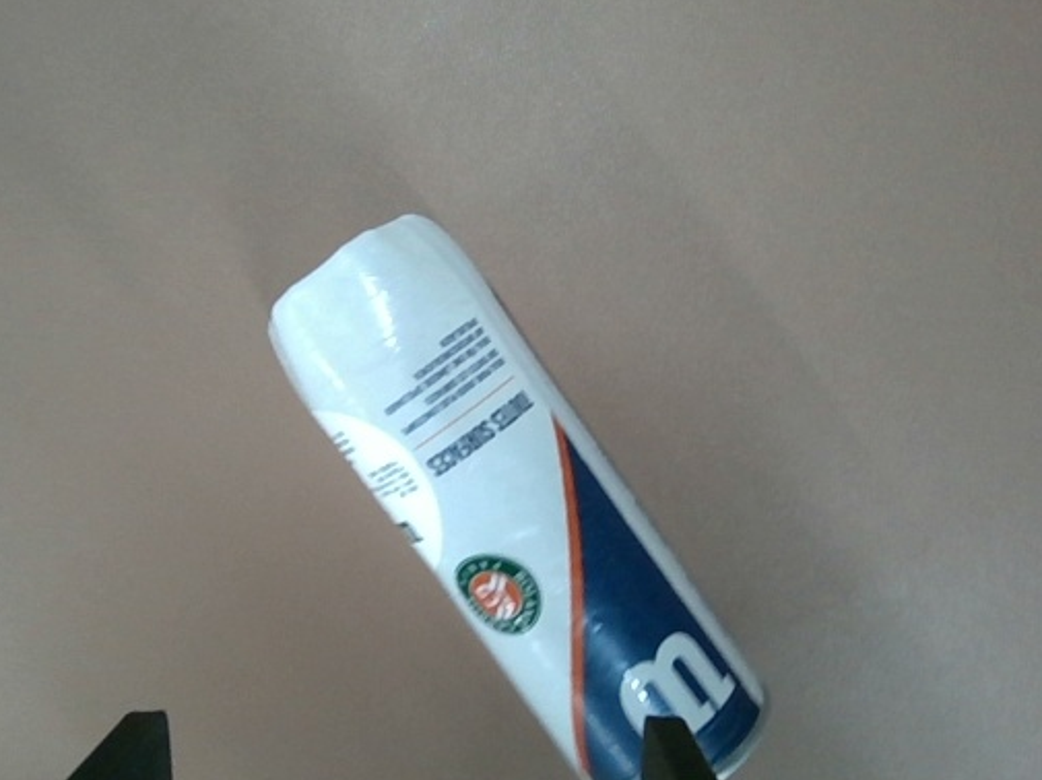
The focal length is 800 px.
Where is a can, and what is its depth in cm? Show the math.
Location: (397, 345)
Opposite edges: (437, 578), (606, 460)
Size in pixels = √((606 − 437)² + (578 − 460)²) = 206 px
Actual size ≈ 6.9 cm
Distance = focal length × actual size / size in pixels = 800 × 6.9 / 206 = 26.8 cm
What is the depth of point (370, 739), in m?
0.358
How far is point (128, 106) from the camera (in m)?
0.307
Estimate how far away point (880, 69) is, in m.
0.266
